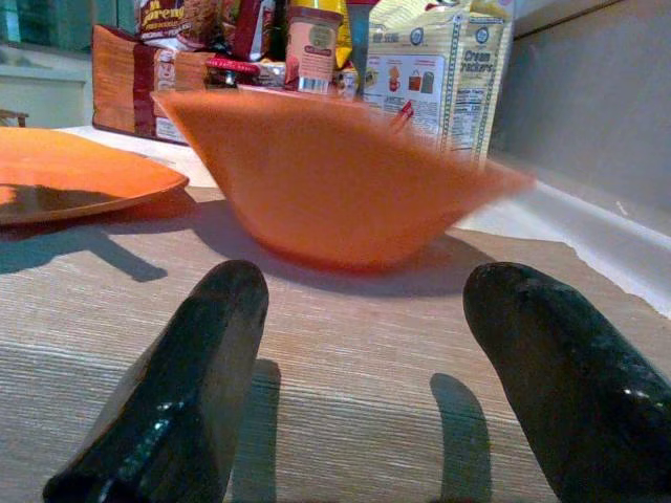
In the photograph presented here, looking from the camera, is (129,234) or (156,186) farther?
(156,186)

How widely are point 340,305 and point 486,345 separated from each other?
0.287 ft

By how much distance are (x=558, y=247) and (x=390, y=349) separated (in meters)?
0.23

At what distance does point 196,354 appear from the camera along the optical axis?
6.4 cm

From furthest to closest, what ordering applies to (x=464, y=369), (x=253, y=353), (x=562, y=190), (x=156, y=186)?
(x=562, y=190) > (x=156, y=186) > (x=464, y=369) > (x=253, y=353)

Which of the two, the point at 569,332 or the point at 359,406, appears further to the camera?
the point at 359,406

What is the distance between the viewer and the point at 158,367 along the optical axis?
0.06 metres

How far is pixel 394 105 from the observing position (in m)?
0.46

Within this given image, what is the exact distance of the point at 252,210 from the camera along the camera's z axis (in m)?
0.20

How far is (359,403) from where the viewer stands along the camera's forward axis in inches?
5.03

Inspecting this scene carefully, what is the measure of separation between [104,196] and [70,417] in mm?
131

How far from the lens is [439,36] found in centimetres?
39.1

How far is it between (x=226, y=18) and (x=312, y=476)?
1.636 feet

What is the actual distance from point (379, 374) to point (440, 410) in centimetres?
2.2

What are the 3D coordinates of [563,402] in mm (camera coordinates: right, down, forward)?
(37, 25, 68)

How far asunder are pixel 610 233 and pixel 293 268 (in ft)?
0.81

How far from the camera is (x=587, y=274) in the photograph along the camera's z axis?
275 millimetres

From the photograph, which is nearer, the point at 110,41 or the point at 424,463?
the point at 424,463

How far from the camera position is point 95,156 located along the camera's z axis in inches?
12.91

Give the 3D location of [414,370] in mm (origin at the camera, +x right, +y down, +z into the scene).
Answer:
(27, 43, 145)

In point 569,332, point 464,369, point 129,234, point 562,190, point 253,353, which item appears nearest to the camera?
point 569,332

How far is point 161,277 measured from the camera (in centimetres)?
17.7

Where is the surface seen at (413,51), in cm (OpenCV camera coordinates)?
(7.8, -19.4, 42.1)
